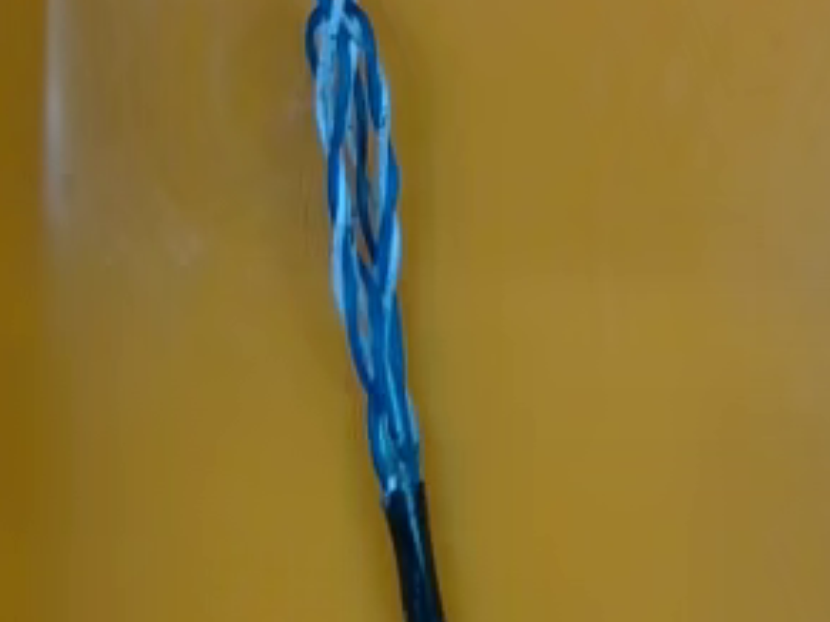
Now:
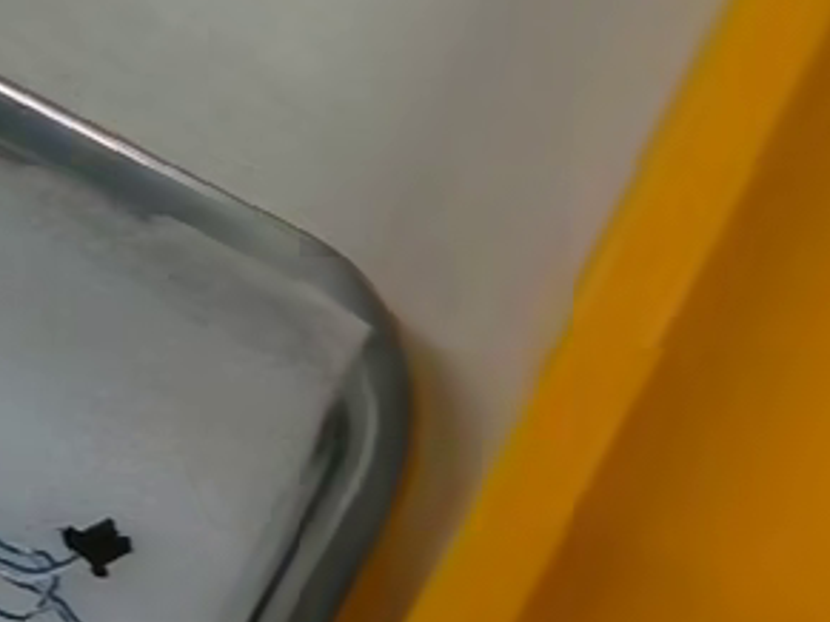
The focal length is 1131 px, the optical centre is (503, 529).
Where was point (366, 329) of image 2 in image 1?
out of view
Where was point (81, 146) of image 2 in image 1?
out of view
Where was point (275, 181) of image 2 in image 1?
out of view
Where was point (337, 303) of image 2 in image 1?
out of view
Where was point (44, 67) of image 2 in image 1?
out of view
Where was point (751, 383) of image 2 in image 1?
out of view
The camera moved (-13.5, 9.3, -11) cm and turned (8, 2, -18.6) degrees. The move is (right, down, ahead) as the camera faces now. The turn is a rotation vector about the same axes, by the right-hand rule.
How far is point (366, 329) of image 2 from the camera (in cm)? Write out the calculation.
Same point in image 1: out of view, so can't triangulate
Depth by eye ≈ 21.6 cm
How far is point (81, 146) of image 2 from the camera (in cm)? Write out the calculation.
Same point in image 1: out of view, so can't triangulate
Depth by eye ≈ 21.1 cm
